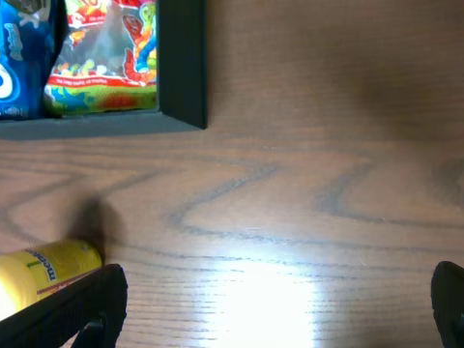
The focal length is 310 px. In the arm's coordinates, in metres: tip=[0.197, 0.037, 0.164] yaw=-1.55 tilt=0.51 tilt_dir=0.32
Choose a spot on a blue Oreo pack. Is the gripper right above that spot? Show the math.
Blue Oreo pack: at (21, 47)
Going straight down, the gripper lands at: (308, 224)
Offset right in the image ≈ -0.240 m
Offset up in the image ≈ 0.150 m
Image right, in the arm's axes = (cos(yaw), sin(yaw)) = (cos(-1.55), sin(-1.55)) = (0.021, -1.000)
Image up, in the arm's axes = (-sin(yaw), cos(yaw)) = (1.000, 0.021)
Move = offset right × image right + offset up × image up = -0.240 × (0.021, -1.000) + 0.150 × (1.000, 0.021) = (0.145, 0.243) m
Target = tip + move = (0.197, 0.037) + (0.145, 0.243) = (0.342, 0.280) m
Length of the move = √(0.145² + 0.243²) = 0.283 m
Lined up (within 0.02 m)? 0.283 ≥ 0.02, so no
